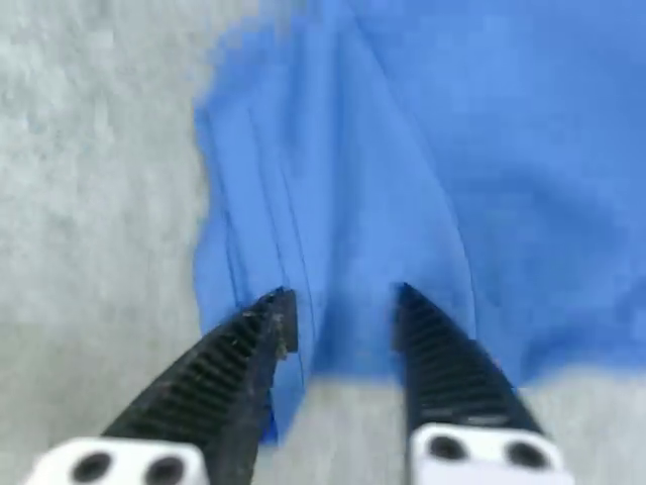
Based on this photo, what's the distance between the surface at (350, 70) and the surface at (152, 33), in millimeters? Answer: 53
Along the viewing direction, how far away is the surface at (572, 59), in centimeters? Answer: 13.3
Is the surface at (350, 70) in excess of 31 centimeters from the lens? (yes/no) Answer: No
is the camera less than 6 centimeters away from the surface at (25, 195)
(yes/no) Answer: No
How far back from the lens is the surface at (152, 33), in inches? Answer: 4.8
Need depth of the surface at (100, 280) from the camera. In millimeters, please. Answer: 152
